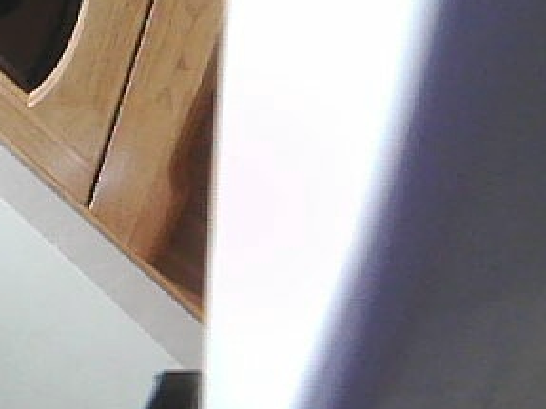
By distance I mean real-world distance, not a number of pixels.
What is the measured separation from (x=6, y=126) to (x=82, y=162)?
0.098m

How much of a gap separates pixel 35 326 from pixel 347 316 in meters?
0.975

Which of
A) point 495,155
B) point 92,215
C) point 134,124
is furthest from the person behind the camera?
point 92,215

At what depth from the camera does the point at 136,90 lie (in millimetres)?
747

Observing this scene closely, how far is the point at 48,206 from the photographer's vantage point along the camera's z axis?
915 mm

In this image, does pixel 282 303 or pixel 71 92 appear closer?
pixel 282 303

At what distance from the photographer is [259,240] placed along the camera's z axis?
10.2cm

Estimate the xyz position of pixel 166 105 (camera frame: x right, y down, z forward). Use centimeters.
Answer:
(-8.4, -7.8, 73.6)

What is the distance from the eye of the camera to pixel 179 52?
0.700m

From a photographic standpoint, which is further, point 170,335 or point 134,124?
point 170,335

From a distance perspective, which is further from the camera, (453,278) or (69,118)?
(69,118)

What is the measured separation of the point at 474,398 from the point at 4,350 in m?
0.862

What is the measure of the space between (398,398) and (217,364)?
0.749 feet

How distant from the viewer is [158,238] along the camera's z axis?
0.826 metres

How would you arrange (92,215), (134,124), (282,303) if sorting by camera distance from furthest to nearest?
1. (92,215)
2. (134,124)
3. (282,303)

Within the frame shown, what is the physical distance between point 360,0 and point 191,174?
64.8 centimetres

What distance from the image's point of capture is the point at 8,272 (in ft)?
3.340

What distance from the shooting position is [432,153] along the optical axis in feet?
0.751

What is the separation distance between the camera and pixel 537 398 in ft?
1.225

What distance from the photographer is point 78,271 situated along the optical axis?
0.930 meters

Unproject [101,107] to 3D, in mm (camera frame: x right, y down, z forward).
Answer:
(-144, -82, 785)

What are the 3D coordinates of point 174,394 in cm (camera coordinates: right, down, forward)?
(-1.2, 2.2, 11.0)
